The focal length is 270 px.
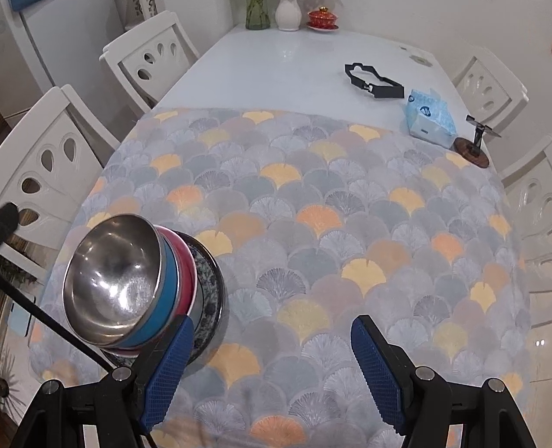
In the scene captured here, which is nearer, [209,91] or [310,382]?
[310,382]

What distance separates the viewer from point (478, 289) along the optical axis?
286mm

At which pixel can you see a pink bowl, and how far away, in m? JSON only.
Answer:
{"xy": [185, 273], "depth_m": 0.209}

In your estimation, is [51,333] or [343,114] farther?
[343,114]

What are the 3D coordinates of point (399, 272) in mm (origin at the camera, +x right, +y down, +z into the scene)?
(155, 57, 305)

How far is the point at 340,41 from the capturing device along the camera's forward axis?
0.737m

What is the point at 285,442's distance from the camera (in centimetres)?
20.6

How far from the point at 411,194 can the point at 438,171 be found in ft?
0.305

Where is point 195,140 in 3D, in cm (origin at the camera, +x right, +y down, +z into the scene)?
(-13.8, -14.7, 43.1)

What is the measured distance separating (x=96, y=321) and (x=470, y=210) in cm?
51.5

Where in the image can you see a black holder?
[373, 80]

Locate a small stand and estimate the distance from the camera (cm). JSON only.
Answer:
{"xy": [473, 147], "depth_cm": 42.5}

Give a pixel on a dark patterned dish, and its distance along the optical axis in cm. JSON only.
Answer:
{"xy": [211, 290], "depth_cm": 27.4}

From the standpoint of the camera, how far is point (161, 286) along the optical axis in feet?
0.578

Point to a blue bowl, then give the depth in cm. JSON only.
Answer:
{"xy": [163, 316], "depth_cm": 18.3}

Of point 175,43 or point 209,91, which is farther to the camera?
point 175,43

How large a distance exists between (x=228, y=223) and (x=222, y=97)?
13.05 inches

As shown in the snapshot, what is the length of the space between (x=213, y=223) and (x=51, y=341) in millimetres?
300

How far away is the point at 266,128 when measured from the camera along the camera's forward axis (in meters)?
0.441

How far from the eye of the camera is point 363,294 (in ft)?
0.956

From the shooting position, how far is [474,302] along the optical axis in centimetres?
27.7

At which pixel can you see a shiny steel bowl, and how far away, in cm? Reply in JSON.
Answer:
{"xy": [111, 277], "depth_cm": 22.0}

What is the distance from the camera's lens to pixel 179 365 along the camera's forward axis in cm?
8.9
